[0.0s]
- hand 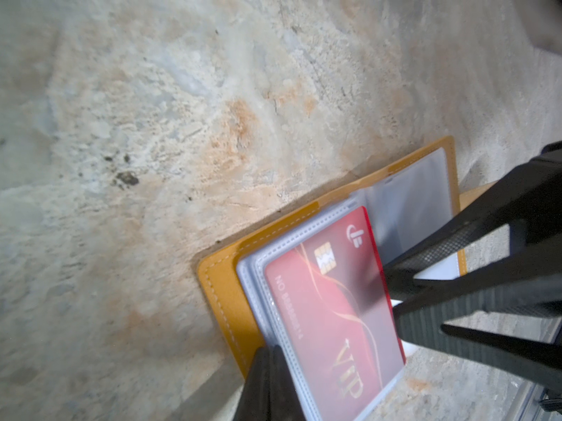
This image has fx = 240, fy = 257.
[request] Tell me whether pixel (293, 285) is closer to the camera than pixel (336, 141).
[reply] Yes
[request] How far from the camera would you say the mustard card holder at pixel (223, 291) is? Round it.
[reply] ~0.09 m
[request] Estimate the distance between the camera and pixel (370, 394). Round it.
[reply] ~0.11 m
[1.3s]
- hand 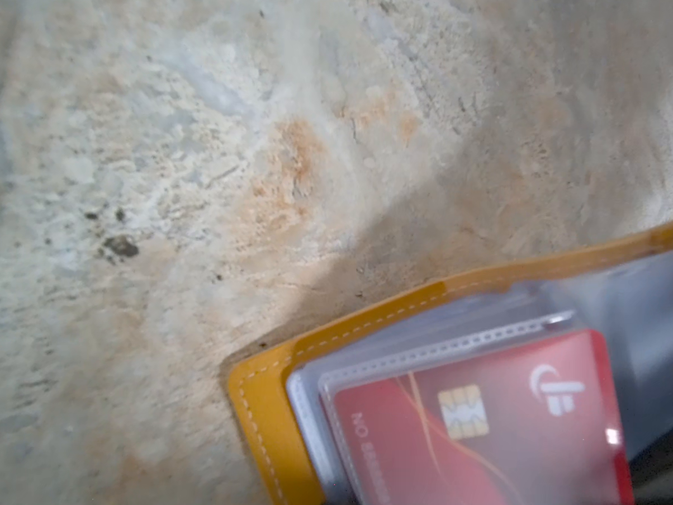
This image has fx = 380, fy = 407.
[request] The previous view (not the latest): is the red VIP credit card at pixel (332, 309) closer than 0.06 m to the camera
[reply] No
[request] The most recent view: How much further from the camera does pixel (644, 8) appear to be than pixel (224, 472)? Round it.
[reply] ~0.09 m
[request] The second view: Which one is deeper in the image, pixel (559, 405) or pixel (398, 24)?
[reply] Pixel (398, 24)
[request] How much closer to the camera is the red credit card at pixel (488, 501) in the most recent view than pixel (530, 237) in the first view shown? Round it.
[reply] 0.03 m
